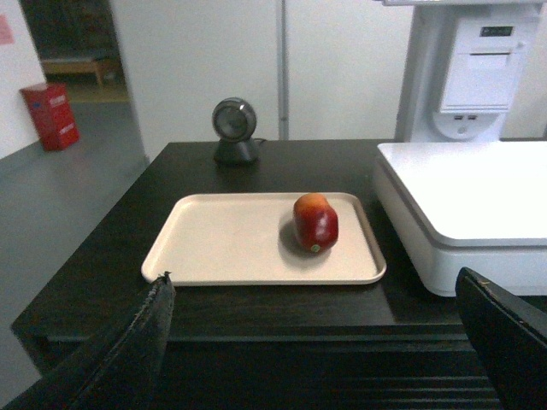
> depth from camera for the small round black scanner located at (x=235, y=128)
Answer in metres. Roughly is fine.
About 0.71 m from the camera.
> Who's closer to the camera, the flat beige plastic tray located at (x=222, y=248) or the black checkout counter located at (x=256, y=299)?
Should be the black checkout counter.
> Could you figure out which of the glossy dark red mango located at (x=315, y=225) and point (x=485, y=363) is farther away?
The glossy dark red mango located at (x=315, y=225) sits farther back.
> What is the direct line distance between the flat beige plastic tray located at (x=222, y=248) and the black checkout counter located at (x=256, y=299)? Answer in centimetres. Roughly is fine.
They're about 11 cm apart.
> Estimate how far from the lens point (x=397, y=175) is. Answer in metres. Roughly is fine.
It's roughly 0.47 m from the lens.
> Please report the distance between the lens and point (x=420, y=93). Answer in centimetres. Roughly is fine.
Approximately 62 cm.
